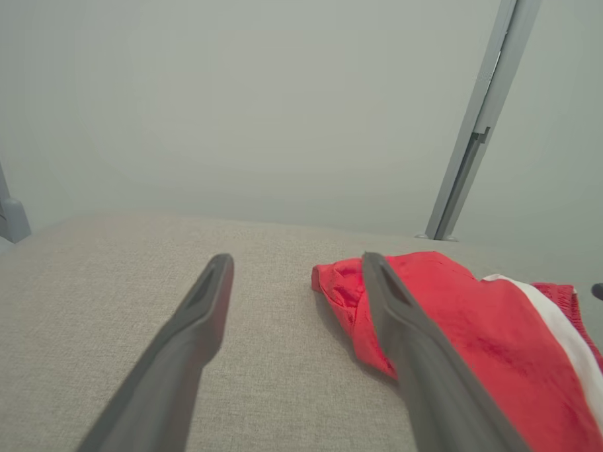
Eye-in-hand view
(1) Check which of the garment @ <475, 318> and the surface at <209, 133> is farther from the camera.
Solution: the surface at <209, 133>
(2) Please tell me the depth of the surface at <0, 184> as seen from the camera.
Solution: 72.6 cm
(3) Check whether the distance from the camera to the surface at <312, 143> is below 120 cm. Return a boolean.
Solution: true
